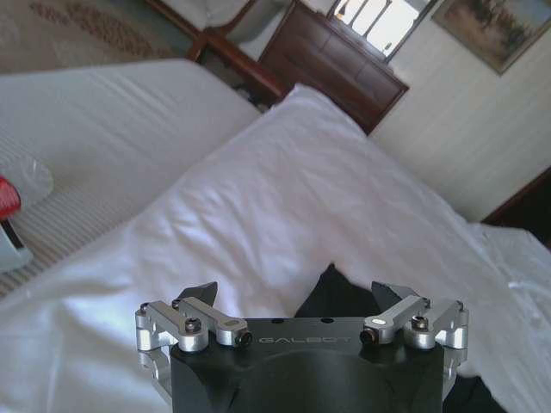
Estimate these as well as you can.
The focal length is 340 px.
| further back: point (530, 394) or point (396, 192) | Point (396, 192) |
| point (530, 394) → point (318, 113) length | 98.9 centimeters |
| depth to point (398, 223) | 89.1 centimeters |
